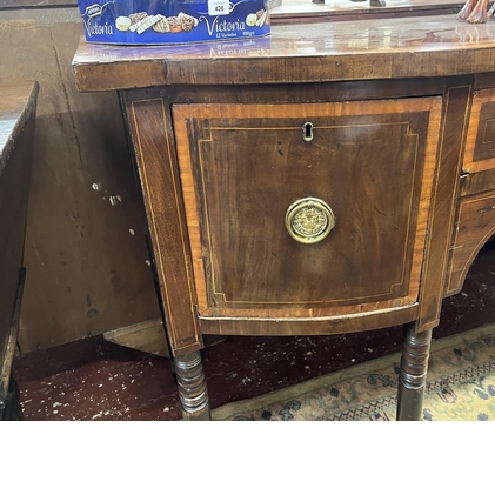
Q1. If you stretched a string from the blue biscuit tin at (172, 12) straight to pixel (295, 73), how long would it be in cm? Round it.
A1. 22 cm.

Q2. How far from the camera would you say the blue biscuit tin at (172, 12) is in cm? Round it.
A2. 106 cm.

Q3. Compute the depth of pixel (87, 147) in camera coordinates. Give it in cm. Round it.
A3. 155 cm.

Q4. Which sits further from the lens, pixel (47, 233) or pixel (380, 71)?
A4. Pixel (47, 233).

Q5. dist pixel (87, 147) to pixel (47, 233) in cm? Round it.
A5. 22 cm.

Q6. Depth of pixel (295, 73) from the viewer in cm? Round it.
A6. 99 cm.

